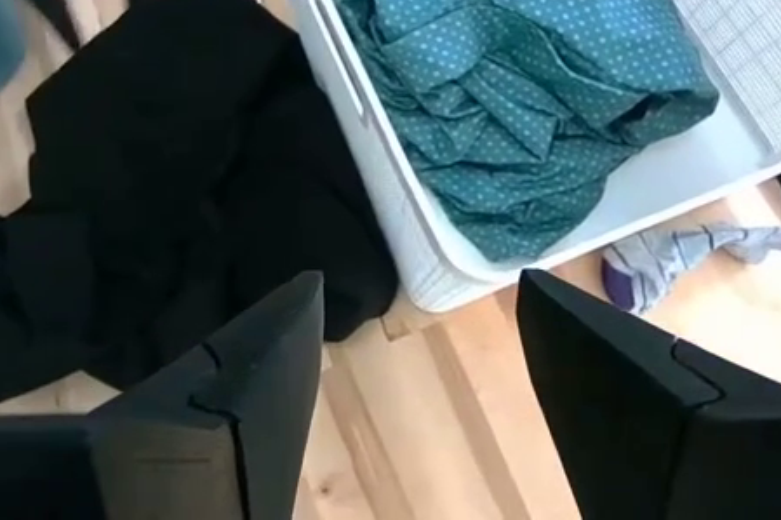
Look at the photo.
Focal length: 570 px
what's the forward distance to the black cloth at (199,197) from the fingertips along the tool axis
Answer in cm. approx. 26.3 cm
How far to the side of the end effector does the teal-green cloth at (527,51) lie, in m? right by 0.093 m
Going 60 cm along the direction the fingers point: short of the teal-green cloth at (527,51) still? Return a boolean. false
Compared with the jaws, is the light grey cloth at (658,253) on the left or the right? right
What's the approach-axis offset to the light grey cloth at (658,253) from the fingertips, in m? approx. 0.278 m
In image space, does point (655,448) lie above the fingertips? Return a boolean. false
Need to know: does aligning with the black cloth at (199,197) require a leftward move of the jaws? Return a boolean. true
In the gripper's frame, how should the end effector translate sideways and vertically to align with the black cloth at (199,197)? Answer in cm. left by 13.4 cm, then down by 7.3 cm
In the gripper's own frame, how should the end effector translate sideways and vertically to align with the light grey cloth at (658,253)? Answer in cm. right by 19.2 cm, then down by 12.2 cm
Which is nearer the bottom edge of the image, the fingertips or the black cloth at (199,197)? the fingertips
